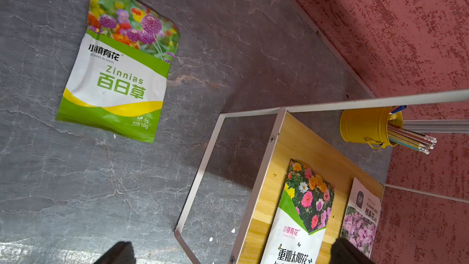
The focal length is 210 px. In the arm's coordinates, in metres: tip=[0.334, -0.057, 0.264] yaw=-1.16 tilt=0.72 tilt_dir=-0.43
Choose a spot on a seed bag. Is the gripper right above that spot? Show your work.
Seed bag: pixel (116, 86)
Where the gripper would land: (138, 166)
Error right in the picture ≈ -0.030 m
Error up in the picture ≈ 0.107 m
Picture right, in the arm's axes = (cos(yaw), sin(yaw)) = (cos(-1.16), sin(-1.16)) = (0.399, -0.917)
Picture up, in the arm's axes = (-sin(yaw), cos(yaw)) = (0.917, 0.399)
Move = error right * picture right + error up * picture up = -0.030 * (0.399, -0.917) + 0.107 * (0.917, 0.399) = (0.086, 0.070) m
Goal = tip + move = (0.334, -0.057) + (0.086, 0.070) = (0.420, 0.013) m
Length of the move = sqrt(0.086^2 + 0.070^2) = 0.111 m
Lined up (within 0.02 m)? 0.111 >= 0.02, so no
